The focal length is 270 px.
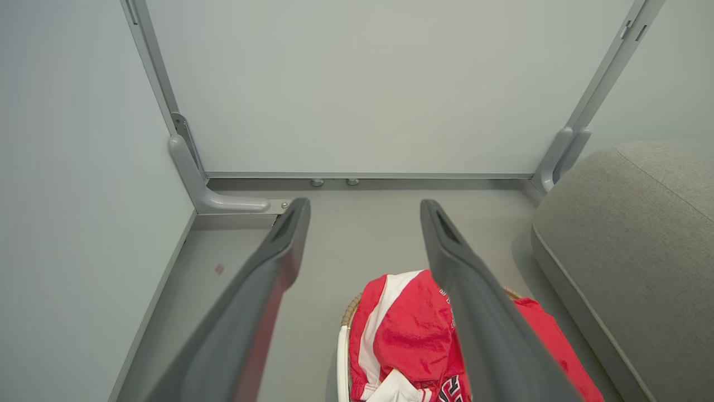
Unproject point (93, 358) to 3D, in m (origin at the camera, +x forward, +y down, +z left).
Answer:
(0.308, 0.203, 0.321)

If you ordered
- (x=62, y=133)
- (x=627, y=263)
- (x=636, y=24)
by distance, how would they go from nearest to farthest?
(x=62, y=133) → (x=627, y=263) → (x=636, y=24)

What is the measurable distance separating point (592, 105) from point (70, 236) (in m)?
1.063

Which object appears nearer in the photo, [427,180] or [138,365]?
[138,365]

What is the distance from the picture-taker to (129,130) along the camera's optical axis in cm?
37.8

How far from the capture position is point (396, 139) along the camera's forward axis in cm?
69.7

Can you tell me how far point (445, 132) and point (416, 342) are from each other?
1.686 feet

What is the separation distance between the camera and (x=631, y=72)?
0.648 m

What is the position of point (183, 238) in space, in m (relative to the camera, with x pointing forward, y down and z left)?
(0.540, 0.093, 0.352)

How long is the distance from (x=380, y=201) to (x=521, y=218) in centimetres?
41.1

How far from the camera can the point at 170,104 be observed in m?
0.565

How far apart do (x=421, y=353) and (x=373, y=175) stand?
487 mm

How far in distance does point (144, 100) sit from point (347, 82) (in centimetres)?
36.9

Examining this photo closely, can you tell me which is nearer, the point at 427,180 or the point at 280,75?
the point at 280,75

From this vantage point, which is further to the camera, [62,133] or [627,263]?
[627,263]

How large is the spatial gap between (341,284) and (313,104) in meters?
0.401

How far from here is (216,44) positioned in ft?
1.668

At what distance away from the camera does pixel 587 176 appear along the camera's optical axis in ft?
1.592

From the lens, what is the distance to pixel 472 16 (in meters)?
0.531

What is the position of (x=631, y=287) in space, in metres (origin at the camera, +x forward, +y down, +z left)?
(0.389, 0.144, -0.413)

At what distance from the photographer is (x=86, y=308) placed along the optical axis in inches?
11.86

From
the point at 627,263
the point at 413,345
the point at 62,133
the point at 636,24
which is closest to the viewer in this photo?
the point at 62,133

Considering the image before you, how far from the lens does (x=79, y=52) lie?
0.287m
